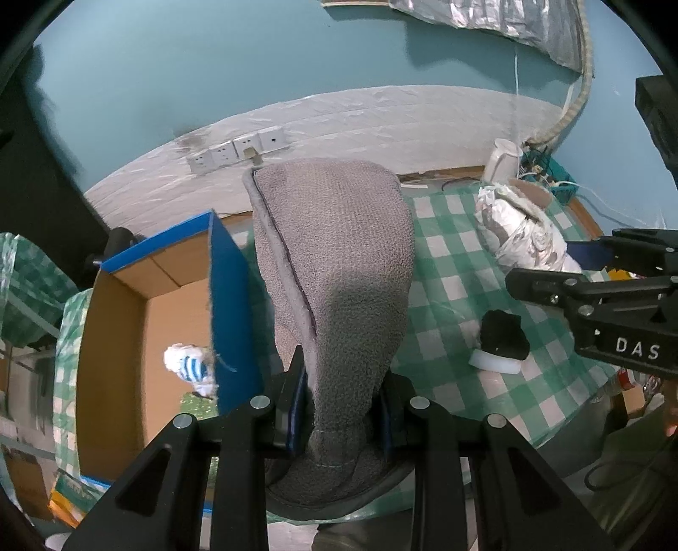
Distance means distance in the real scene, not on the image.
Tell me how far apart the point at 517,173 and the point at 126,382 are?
1191mm

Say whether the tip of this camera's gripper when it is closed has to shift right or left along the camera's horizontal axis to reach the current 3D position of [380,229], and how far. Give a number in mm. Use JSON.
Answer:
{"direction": "right", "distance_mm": 19}

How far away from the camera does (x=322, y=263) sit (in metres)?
0.096

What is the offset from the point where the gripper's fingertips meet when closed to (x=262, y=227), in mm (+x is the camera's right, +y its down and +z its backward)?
(-43, -68, -11)

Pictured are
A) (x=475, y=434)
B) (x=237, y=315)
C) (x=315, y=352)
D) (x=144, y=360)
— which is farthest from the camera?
(x=144, y=360)

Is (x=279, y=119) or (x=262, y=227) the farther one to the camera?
(x=279, y=119)

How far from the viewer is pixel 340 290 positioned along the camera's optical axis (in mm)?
87

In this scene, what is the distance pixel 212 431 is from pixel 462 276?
0.346 meters

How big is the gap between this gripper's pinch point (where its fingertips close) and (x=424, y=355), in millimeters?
184

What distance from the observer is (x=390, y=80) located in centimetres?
59.9

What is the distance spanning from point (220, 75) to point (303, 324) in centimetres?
77.3

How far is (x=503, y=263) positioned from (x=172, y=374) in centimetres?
37.9

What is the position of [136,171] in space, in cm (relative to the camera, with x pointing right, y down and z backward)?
(-69.1, -39.2, -63.1)

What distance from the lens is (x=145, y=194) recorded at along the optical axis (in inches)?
28.27

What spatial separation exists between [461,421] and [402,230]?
8.4 cm

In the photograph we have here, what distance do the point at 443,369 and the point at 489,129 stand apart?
3.337ft

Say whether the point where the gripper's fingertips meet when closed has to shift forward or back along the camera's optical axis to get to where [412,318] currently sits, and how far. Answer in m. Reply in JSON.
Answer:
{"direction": "forward", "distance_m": 0.174}

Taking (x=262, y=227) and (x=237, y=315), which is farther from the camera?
(x=237, y=315)

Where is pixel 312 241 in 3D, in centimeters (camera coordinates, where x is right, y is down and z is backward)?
(-1.0, -1.8, -10.7)

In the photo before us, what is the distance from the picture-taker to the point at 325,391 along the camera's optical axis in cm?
7.3

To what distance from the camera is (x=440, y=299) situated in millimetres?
316

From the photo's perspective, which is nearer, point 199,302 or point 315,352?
point 315,352

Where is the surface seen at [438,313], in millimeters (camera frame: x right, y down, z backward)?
(126, 35, -306)

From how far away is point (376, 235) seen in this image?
10.6 centimetres

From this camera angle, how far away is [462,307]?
1.010ft

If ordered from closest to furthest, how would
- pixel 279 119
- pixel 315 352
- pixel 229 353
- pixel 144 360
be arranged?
pixel 315 352
pixel 229 353
pixel 144 360
pixel 279 119

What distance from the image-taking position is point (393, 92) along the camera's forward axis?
2.086 ft
